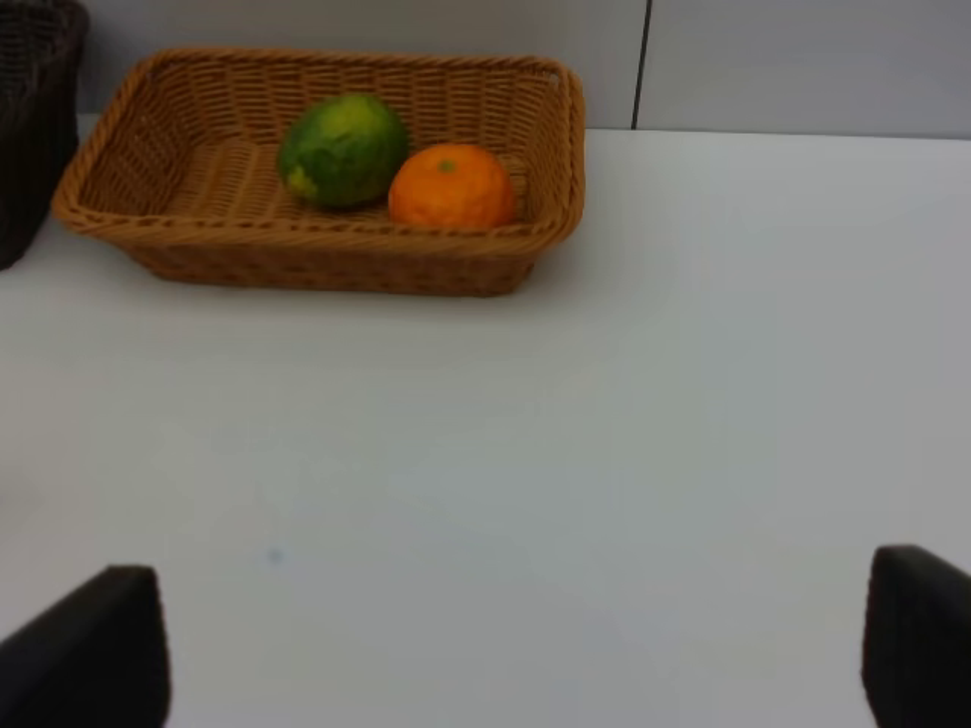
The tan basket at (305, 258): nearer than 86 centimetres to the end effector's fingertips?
yes
